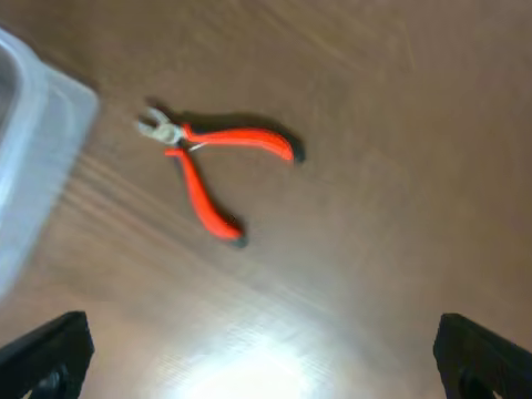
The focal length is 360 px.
If I pad the canvas so the red pliers at pixel <182, 136> ends up centred, which side needs no padding, right or left? Answer: right
If this photo were printed as a transparency, would the red pliers at pixel <182, 136> appear on the right or left when viewed face-up? Answer: left
Bucketing x into two bins where bin 0 is the left half, which does the part of the container at pixel <20, 109> fall in, column 0 or column 1? Answer: column 0
